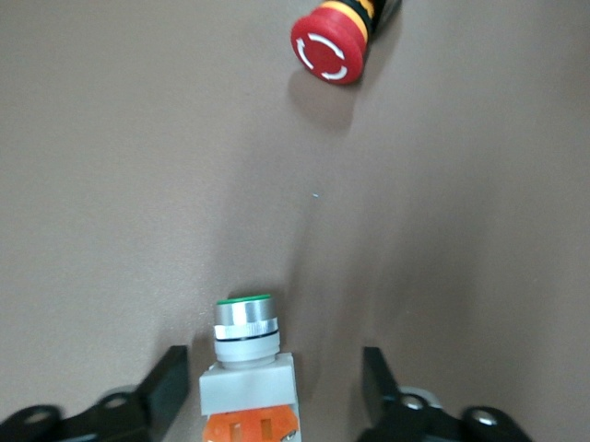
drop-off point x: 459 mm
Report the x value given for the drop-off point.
The drop-off point's x value is 459 mm.
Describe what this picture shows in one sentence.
A view from above of two black gripper fingers near a push button with a green rim and an orange and white base, with a red twist-style stop button farther away on a plain greyish surface.
What lateral offset do the fingertips have to make up to be aligned with the green button near column 245, row 343 in cm?
Probably 1.1 cm left.
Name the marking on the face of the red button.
White curved arrows
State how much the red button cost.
Can't tell from the photo
